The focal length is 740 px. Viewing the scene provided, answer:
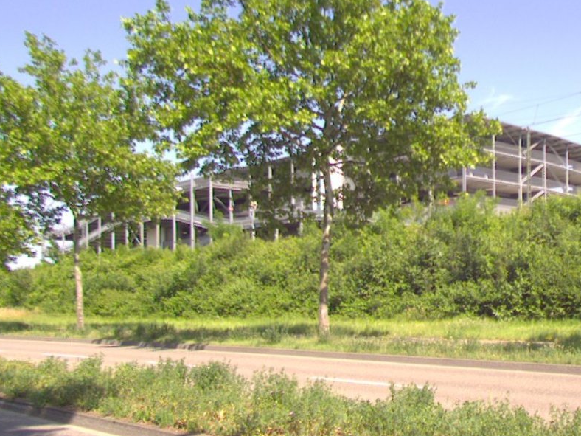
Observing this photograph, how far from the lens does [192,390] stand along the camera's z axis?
867 cm

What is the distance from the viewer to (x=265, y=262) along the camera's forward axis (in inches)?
1971

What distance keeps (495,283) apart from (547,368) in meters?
17.9

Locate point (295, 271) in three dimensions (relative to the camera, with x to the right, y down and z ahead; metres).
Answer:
(0.40, 3.05, 44.32)

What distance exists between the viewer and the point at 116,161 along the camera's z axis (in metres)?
32.7

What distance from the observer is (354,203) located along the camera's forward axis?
23896mm

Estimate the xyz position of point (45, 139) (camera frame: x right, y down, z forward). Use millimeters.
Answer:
(-9015, -2770, 30447)

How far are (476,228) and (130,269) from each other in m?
38.7

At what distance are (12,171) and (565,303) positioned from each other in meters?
22.2

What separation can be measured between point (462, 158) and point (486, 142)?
1.72 metres

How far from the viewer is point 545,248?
3019 centimetres

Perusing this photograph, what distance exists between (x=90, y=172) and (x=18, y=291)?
46054mm

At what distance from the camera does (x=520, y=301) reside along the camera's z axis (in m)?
27.5

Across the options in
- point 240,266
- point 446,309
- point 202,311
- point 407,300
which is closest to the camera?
point 446,309

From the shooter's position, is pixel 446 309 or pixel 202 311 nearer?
pixel 446 309

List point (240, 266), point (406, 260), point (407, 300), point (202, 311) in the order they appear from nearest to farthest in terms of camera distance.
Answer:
1. point (407, 300)
2. point (406, 260)
3. point (202, 311)
4. point (240, 266)

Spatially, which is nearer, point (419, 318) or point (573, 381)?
point (573, 381)

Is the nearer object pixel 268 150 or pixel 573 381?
pixel 573 381

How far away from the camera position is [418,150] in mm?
19259

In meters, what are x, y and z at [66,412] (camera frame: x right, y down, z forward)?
(-2.71, 2.35, 9.60)

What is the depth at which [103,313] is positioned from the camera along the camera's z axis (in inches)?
2259

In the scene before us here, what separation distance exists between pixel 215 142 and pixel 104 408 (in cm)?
1087

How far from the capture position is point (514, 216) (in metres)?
38.3
